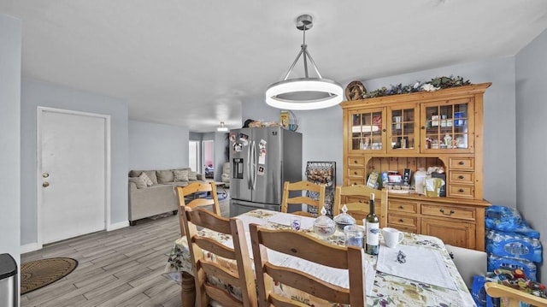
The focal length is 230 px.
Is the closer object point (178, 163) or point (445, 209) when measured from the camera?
point (445, 209)

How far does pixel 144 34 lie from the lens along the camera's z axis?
199 centimetres

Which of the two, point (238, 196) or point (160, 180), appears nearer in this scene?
point (238, 196)

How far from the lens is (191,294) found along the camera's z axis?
1429 millimetres

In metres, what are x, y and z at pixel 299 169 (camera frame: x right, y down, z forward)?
(0.41, 0.26, 3.57)

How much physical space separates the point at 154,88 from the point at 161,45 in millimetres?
1589

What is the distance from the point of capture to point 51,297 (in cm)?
211

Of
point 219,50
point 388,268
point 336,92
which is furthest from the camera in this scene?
point 219,50

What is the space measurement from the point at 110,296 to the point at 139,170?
506 cm

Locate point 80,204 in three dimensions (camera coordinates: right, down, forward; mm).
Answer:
(-3131, 833, 3668)

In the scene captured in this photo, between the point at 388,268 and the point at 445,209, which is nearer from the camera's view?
the point at 388,268

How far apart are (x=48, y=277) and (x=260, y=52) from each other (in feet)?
10.8

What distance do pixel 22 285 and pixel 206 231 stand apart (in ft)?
7.36

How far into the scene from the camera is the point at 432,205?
7.79 ft

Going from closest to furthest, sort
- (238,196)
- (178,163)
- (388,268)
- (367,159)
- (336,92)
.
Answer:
(388,268), (336,92), (367,159), (238,196), (178,163)

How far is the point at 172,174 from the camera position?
6.68m

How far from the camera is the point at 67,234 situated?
11.6 ft

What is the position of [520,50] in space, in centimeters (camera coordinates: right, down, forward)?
(250, -103, 228)

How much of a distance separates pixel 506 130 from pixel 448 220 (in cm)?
120

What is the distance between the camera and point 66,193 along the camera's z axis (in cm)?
352

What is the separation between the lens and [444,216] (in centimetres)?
232

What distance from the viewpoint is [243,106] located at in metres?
4.32

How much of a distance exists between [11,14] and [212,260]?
236cm
